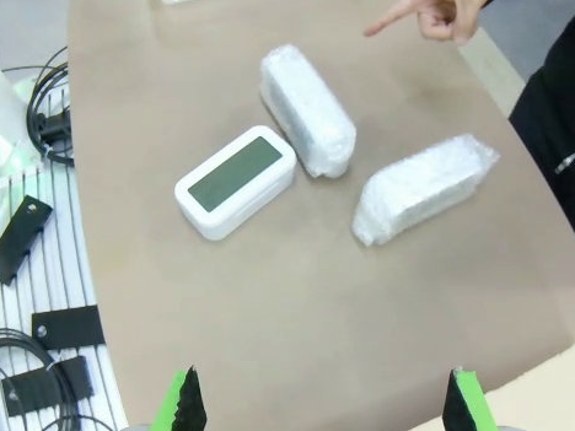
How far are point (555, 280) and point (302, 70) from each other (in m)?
0.405

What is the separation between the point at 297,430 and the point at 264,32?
0.557m

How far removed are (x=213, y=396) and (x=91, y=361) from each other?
0.249 m

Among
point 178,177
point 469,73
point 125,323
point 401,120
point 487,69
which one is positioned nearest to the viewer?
point 125,323

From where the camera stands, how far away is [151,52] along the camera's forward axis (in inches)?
25.10

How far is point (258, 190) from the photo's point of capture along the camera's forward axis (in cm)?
48.3

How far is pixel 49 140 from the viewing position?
0.718 m

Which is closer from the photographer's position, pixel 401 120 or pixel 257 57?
pixel 401 120

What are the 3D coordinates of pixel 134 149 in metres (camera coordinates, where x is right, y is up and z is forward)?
(-0.199, 0.089, 0.557)

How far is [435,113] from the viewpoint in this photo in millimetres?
591

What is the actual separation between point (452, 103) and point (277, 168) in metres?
0.293

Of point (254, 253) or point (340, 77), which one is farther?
point (340, 77)

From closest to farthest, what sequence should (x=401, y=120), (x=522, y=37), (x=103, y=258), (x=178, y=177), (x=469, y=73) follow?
1. (x=103, y=258)
2. (x=178, y=177)
3. (x=401, y=120)
4. (x=469, y=73)
5. (x=522, y=37)

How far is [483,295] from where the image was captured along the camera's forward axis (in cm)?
47.8

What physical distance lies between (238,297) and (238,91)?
0.289 meters

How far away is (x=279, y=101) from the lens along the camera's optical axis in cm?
53.1

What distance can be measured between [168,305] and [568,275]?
1.607 ft

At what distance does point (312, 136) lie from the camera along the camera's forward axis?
484mm

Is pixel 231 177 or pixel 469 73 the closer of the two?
pixel 231 177

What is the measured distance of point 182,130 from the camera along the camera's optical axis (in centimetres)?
57.0

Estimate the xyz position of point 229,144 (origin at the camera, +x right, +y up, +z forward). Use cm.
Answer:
(-7.4, 9.1, 56.1)

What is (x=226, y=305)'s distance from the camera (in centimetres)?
47.0

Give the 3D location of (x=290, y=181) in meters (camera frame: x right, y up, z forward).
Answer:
(0.004, 0.041, 0.527)
